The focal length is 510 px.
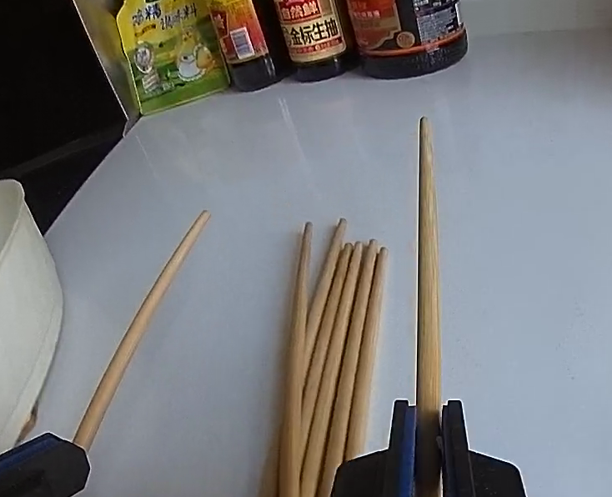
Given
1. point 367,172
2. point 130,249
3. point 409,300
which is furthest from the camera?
point 130,249

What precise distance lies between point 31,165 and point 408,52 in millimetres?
531

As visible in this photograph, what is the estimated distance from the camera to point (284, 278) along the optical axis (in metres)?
0.278

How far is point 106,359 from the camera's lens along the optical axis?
0.923ft

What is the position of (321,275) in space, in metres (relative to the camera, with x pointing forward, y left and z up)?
(0.260, -0.008, -0.014)

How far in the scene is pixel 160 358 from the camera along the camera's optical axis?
26.5 cm

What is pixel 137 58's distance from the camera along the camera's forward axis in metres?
0.563

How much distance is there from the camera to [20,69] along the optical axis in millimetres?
549

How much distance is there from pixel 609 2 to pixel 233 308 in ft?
1.479

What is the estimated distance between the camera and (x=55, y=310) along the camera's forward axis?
303 mm

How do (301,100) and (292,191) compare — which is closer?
(292,191)

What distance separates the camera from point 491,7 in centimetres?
44.9

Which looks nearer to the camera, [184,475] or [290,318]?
[184,475]

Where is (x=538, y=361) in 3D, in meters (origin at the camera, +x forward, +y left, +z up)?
(0.188, -0.093, -0.045)

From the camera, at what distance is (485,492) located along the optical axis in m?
0.080

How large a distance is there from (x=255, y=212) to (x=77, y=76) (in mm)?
365

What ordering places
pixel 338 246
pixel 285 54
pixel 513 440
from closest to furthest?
pixel 513 440
pixel 338 246
pixel 285 54

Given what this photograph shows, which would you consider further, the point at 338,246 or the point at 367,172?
the point at 367,172

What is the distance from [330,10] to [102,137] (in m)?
0.317

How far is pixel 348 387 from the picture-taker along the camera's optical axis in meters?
0.204

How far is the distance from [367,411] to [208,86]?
0.454 metres

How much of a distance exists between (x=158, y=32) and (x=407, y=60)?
0.302 meters

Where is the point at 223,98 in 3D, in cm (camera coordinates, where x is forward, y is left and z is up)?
(53.4, 9.3, 16.0)
